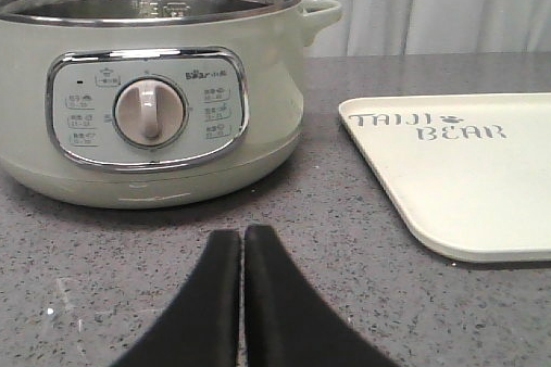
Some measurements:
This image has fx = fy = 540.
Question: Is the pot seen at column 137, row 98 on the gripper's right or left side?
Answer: left

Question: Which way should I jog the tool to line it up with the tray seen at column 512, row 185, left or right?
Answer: right

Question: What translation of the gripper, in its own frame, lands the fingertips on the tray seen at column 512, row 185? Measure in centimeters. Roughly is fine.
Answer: right 20 cm, down 11 cm and forward 25 cm

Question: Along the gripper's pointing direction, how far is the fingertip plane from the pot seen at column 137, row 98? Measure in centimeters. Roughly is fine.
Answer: 19 cm

